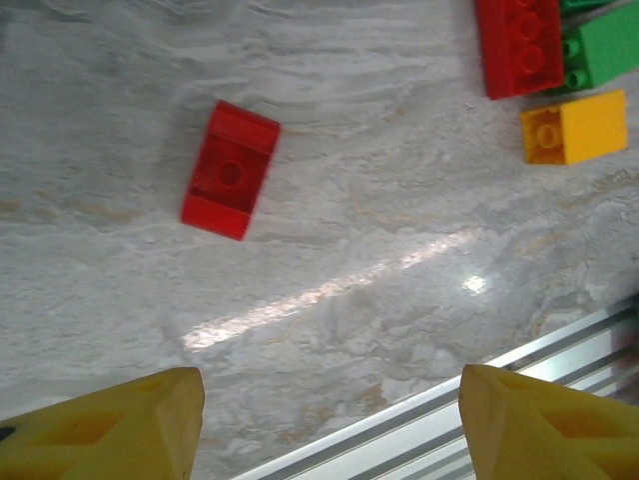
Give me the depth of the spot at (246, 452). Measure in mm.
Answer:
About 236 mm.
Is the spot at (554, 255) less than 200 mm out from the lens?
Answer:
No.
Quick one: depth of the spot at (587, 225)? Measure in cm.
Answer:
About 25.4 cm.
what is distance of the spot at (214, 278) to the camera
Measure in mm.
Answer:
About 210 mm.
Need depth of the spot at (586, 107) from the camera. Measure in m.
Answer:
About 0.201 m.
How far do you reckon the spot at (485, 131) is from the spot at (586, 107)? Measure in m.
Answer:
About 0.050 m.
